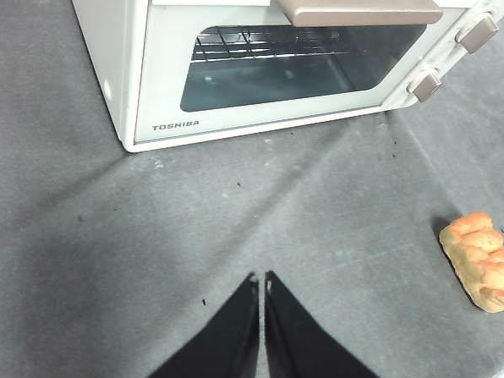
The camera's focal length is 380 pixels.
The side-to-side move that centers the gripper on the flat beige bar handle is 6 centimetres right.
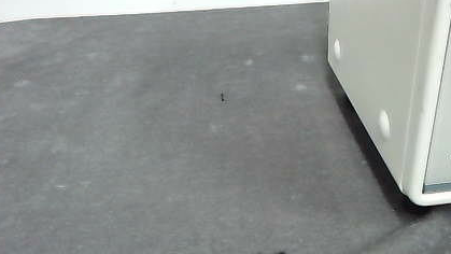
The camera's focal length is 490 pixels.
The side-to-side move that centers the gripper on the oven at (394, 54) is 7 centimetres right.
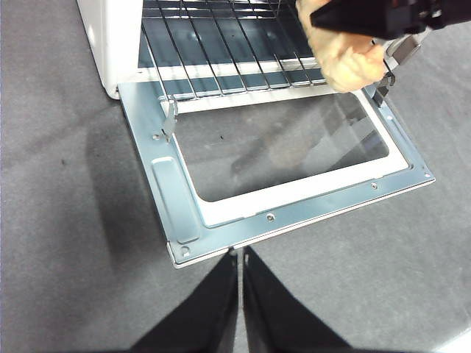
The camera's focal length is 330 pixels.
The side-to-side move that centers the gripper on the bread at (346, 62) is 9 centimetres right.
